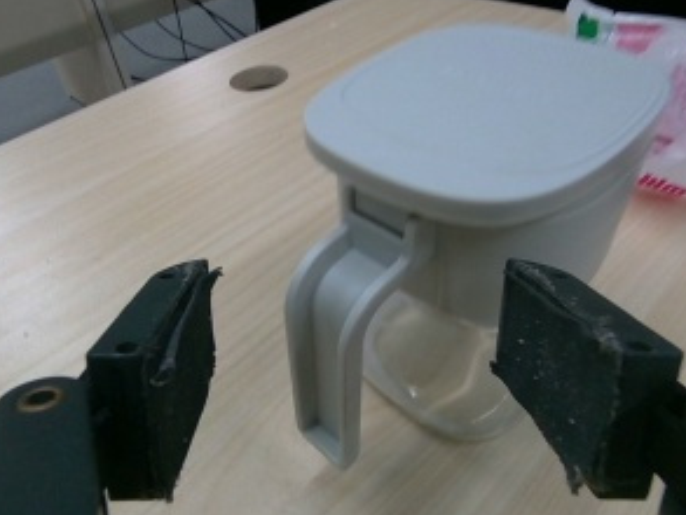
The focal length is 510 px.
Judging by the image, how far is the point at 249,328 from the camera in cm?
22.6

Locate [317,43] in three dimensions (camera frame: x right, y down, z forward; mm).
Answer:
(-24, -195, 462)

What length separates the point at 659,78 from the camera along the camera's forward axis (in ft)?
0.436

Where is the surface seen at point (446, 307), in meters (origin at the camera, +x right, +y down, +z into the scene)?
(0.027, 0.013, 0.135)

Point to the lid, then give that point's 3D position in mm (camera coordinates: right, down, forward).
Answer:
[488, 104], at (36, -39, 130)

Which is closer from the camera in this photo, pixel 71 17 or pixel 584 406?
pixel 584 406

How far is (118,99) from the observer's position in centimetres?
40.6

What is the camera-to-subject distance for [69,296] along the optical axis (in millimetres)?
246

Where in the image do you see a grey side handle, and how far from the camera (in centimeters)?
(340, 326), 12.2 centimeters

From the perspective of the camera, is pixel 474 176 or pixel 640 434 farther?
pixel 474 176

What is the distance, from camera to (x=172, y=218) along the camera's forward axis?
28.6 centimetres

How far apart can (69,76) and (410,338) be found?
196.2cm

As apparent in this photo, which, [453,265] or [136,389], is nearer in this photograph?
[136,389]

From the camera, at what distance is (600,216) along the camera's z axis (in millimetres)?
113

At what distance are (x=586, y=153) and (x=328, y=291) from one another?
0.065 meters

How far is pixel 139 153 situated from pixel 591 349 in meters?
0.329

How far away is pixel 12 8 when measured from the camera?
3.979ft

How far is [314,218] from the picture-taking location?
279mm
